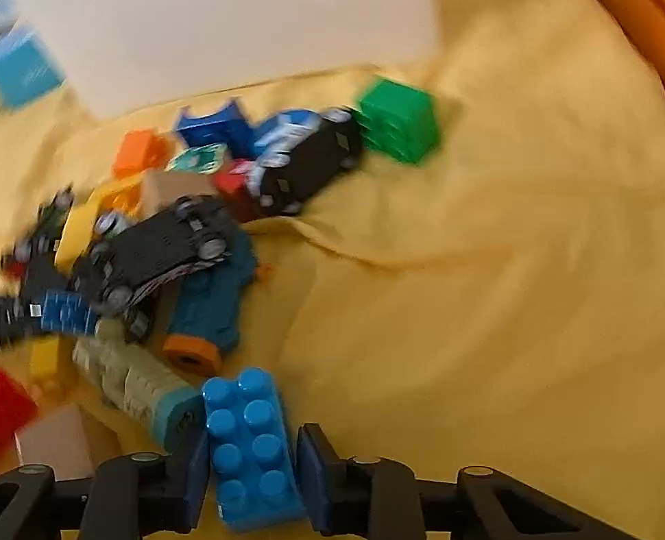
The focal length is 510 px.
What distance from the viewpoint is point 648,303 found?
15.0 cm

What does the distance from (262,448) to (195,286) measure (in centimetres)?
7.8

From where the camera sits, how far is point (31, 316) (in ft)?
0.663

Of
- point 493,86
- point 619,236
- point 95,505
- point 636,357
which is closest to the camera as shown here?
point 95,505

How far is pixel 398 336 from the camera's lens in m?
0.167

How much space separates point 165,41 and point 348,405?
226 millimetres

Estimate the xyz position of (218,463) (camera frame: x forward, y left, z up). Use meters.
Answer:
(0.118, 0.028, -0.048)

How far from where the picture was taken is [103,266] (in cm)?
17.5

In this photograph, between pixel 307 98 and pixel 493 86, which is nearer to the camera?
pixel 493 86

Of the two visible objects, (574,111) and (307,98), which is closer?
(574,111)

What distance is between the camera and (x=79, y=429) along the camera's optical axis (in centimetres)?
14.4

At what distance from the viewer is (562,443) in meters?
0.133

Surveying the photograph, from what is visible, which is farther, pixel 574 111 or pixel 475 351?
pixel 574 111

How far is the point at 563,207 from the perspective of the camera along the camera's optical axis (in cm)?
18.2

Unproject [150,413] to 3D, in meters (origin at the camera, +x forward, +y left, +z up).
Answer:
(0.150, 0.057, -0.045)

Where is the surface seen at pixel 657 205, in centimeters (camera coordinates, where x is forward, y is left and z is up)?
(17.2, -12.9, 2.8)

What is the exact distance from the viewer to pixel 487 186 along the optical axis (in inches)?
7.71

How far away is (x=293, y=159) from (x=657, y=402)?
161 millimetres

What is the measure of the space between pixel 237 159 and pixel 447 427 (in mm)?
163

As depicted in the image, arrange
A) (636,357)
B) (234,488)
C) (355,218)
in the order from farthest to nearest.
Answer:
(355,218) → (636,357) → (234,488)

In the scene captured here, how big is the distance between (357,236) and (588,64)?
16.2 cm

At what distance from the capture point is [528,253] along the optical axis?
0.174 metres

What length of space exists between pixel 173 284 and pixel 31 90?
31.3 centimetres
